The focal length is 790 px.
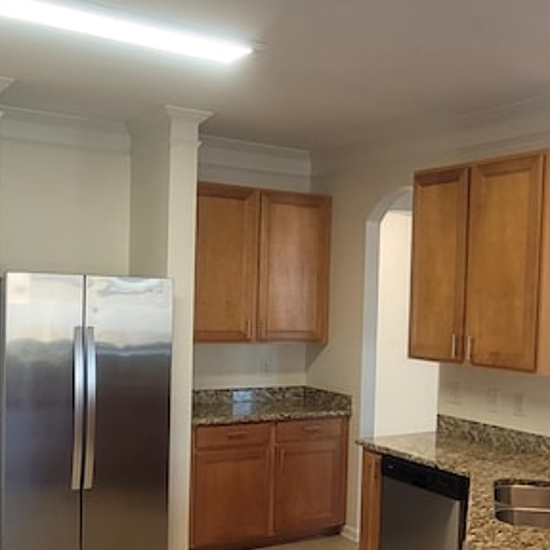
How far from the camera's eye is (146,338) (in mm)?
4431

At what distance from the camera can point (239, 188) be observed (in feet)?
17.3

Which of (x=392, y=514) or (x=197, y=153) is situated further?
(x=197, y=153)

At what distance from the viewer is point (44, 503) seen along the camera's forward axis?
422 cm

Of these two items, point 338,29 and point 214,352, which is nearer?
point 338,29

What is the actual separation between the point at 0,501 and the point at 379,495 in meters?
1.96

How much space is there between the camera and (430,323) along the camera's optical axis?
408 cm

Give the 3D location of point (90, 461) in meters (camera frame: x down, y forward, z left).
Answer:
(1.01, 4.29, 0.98)

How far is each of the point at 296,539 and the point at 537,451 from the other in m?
2.10

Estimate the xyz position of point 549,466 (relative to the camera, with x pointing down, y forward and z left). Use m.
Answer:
(0.90, 3.55, -1.29)

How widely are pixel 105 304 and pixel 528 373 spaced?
2.24 m

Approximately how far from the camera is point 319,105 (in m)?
4.24

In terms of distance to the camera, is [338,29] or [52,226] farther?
[52,226]

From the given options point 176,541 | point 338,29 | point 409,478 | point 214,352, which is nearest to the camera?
point 338,29

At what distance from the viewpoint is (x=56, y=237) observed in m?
4.95

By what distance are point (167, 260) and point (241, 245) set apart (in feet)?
2.56

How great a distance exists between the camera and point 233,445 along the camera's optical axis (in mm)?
4943

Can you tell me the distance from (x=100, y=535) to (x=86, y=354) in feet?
3.30

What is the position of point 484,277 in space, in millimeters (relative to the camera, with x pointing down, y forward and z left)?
(16, 3753, -1020)

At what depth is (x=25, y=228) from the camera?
4863 mm

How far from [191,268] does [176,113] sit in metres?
0.87

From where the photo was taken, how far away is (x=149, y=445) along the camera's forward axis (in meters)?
4.45

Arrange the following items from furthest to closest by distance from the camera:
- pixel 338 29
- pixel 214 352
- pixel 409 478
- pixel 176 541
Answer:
pixel 214 352, pixel 176 541, pixel 409 478, pixel 338 29
